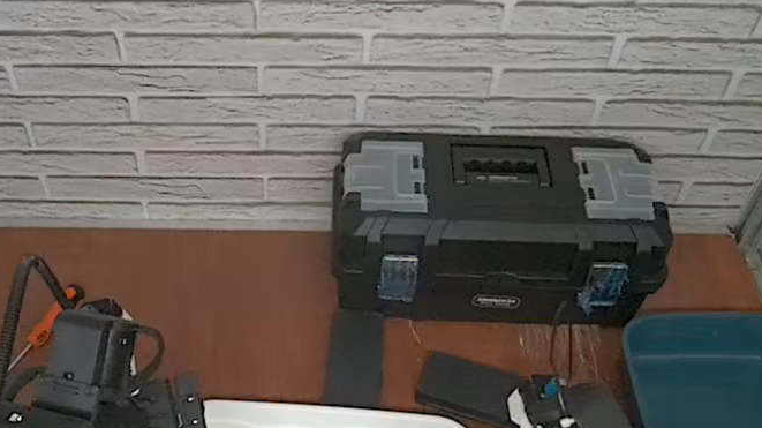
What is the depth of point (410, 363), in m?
1.089
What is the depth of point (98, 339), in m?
0.627
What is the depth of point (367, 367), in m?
1.068
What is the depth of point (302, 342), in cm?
110.7
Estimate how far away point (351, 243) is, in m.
1.005
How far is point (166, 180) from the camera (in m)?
1.211
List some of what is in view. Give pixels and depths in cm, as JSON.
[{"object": "black plastic toolbox", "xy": [429, 225], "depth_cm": 99.8}]
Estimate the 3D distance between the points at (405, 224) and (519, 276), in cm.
16.2
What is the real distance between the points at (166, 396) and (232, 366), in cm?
33.8
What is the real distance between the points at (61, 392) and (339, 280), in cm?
49.8
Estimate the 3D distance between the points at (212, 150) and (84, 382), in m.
0.610
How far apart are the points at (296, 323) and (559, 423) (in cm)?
53.6
